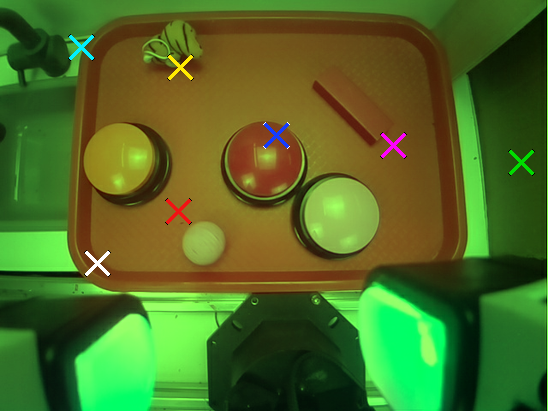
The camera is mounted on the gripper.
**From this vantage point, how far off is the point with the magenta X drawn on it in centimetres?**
approximately 29.8 centimeters

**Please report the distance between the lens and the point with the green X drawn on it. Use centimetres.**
approximately 25.1 centimeters

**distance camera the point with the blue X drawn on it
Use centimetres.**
approximately 26.3 centimeters

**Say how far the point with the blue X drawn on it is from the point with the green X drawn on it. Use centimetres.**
approximately 24.0 centimeters

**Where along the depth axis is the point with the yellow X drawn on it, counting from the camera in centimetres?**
approximately 30.4 centimeters

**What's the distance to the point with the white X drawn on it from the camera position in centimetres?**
approximately 28.2 centimeters

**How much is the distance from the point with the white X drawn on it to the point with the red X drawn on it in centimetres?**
approximately 9.8 centimeters

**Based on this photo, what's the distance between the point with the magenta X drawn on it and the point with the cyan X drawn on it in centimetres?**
approximately 37.7 centimeters

